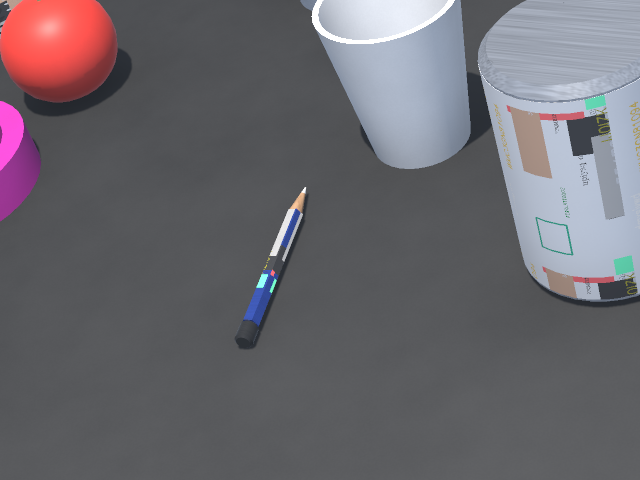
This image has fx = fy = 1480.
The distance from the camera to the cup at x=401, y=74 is 66.1 centimetres.
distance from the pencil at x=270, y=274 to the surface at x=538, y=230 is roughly 13.1 centimetres
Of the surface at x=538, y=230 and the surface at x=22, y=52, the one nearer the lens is the surface at x=538, y=230.
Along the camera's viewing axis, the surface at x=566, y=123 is 54.4 centimetres out.
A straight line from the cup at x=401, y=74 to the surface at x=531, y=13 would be 9.6 centimetres long.
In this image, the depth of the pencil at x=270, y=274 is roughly 66.1 centimetres.
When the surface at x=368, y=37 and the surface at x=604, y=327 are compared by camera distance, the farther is the surface at x=368, y=37.
